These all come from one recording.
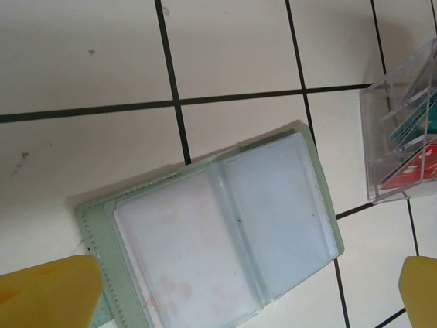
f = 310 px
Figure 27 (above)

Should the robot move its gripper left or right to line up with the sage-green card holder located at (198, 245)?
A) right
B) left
B)
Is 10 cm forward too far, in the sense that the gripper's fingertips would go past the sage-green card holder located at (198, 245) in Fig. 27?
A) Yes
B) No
A)
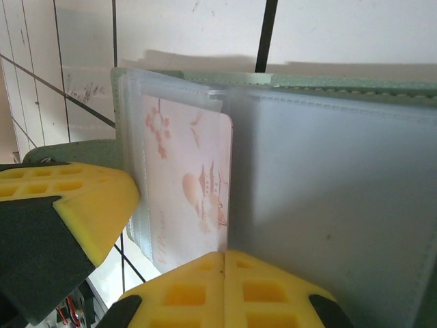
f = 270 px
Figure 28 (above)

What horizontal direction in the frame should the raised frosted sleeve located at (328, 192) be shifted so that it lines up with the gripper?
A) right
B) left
B)
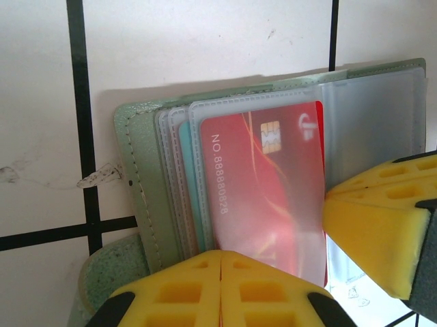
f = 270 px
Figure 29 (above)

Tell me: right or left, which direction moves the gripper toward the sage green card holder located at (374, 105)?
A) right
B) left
A)
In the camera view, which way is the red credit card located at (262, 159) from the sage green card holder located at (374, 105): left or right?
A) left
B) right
A)
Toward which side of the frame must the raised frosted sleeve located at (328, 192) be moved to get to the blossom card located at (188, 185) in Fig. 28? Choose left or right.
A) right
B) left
B)
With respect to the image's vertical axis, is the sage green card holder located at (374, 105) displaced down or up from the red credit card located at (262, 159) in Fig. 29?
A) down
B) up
B)
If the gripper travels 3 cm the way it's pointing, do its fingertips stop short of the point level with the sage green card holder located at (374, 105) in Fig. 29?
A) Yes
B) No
A)
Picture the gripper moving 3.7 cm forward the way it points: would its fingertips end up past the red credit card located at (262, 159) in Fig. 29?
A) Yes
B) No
A)
